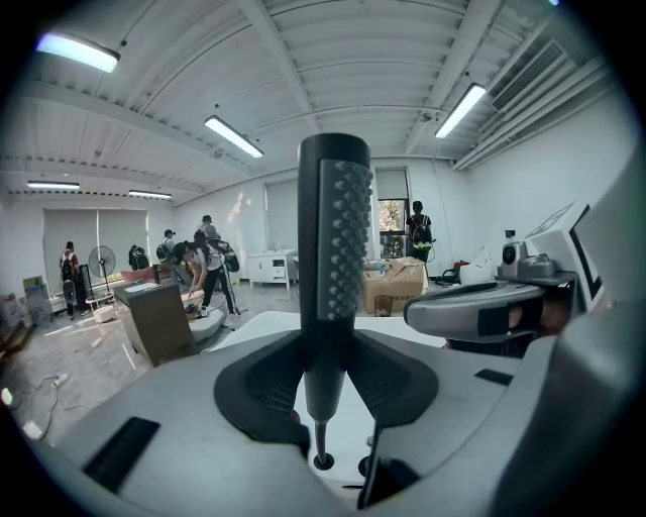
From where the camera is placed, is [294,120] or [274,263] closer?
[294,120]

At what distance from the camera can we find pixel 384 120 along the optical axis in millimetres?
2757

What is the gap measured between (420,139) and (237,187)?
638.3 cm

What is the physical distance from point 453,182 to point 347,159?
19.727 feet

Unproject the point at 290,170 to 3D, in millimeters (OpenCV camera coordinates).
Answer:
(-1324, -2948, 4810)

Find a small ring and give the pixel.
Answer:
(324, 461)

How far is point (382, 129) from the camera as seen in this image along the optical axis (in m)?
3.12

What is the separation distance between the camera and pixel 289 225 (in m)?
5.11

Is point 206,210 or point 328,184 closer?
point 328,184

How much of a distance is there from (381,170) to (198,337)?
601.2 cm

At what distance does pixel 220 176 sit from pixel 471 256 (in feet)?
29.83

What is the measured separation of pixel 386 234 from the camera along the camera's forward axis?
4.81m

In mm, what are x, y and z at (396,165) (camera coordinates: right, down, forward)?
(2134, -2868, 4223)

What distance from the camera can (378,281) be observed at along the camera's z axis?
2.60 metres

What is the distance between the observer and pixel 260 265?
13.964 ft

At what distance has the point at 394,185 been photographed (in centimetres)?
452.0

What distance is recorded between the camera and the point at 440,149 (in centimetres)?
359.3

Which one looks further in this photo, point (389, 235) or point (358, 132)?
point (389, 235)
